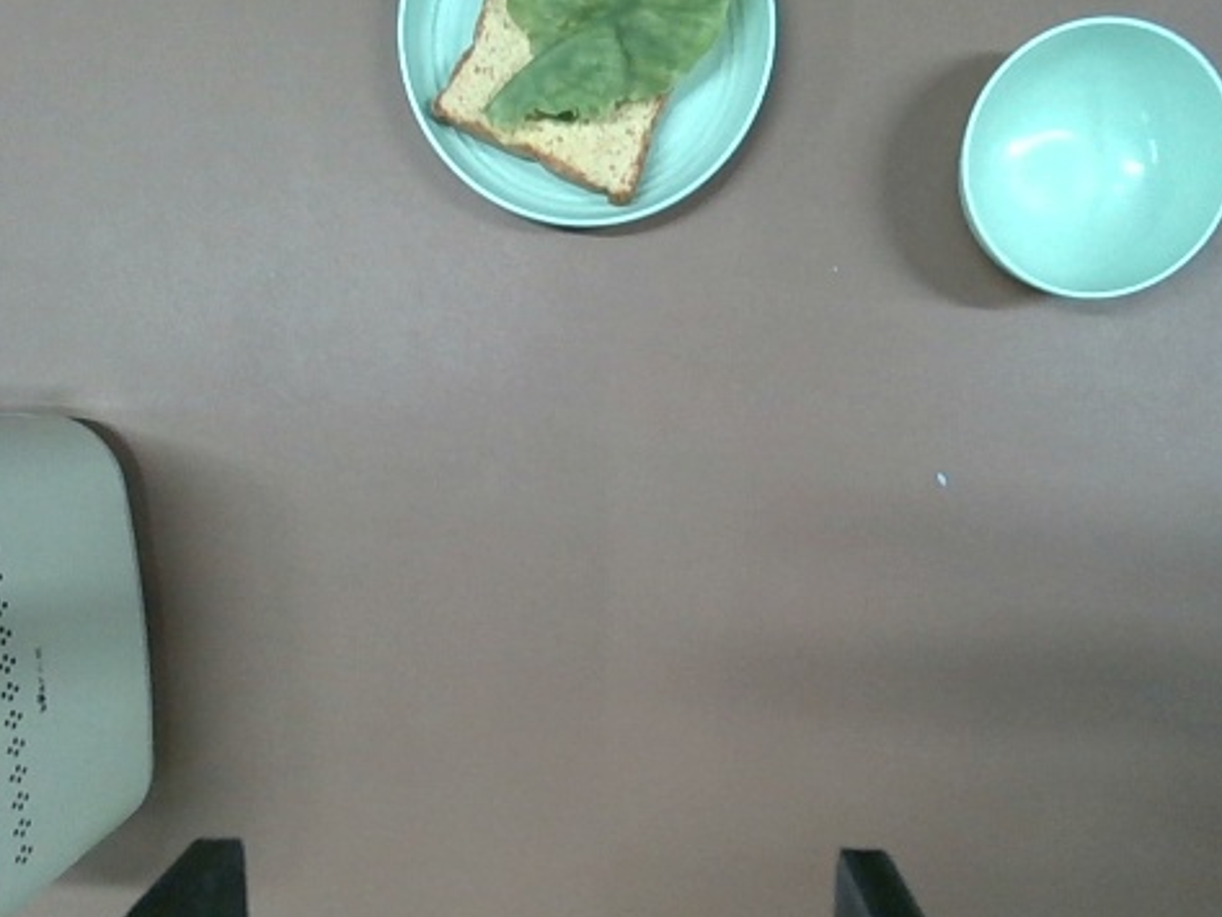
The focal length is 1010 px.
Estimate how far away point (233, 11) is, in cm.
54.8
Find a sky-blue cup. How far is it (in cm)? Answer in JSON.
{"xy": [1099, 164], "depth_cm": 52.8}
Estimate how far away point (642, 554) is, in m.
0.577
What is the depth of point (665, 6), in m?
0.511
